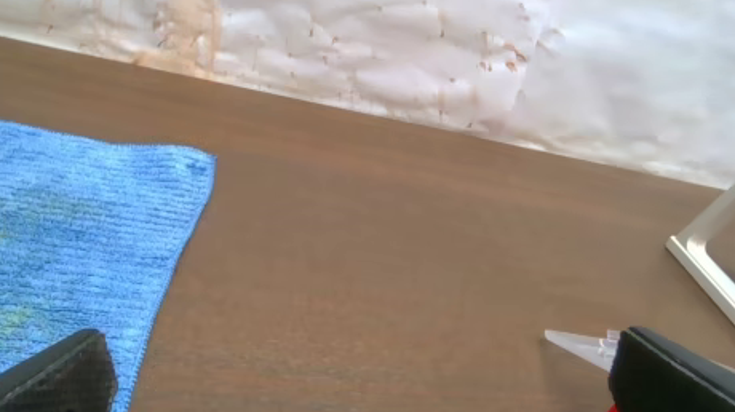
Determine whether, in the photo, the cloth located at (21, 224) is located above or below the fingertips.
Above

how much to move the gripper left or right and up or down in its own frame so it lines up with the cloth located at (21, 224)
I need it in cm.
Left: 22.0 cm, down: 10.2 cm

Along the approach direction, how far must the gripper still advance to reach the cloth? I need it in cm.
~19.0 cm

